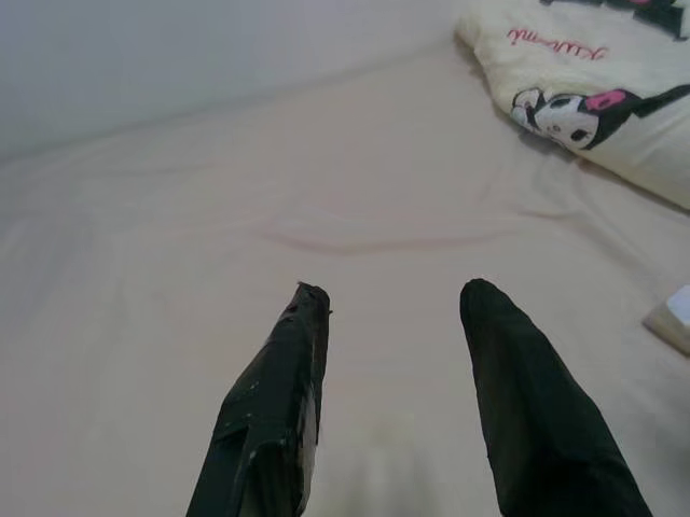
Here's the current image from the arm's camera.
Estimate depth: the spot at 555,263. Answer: Roughly 46.2 centimetres.
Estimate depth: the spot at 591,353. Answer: Roughly 38.9 centimetres.
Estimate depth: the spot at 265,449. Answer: Roughly 6.0 centimetres.
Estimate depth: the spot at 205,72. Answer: Roughly 85.3 centimetres.
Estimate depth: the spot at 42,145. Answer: Roughly 90.5 centimetres.
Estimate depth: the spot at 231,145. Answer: Roughly 78.3 centimetres.
